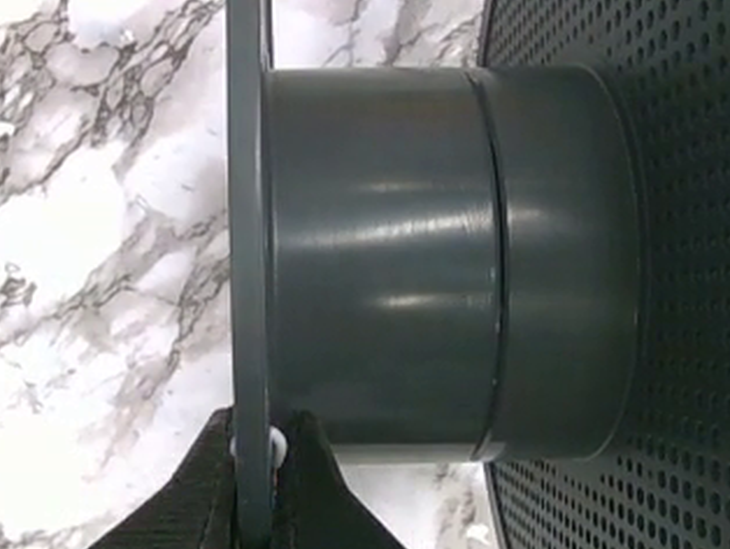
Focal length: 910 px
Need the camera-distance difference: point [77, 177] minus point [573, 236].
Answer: The gap is 16.4 centimetres.
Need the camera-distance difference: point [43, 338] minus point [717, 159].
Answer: The gap is 18.3 centimetres.
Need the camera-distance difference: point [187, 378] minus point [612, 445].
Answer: The gap is 15.3 centimetres.
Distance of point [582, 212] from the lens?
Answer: About 16.0 centimetres.
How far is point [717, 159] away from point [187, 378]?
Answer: About 22.4 centimetres, straight-line.
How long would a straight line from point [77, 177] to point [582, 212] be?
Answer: About 21.6 centimetres, straight-line.
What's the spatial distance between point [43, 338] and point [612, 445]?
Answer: Roughly 22.0 centimetres in a straight line.
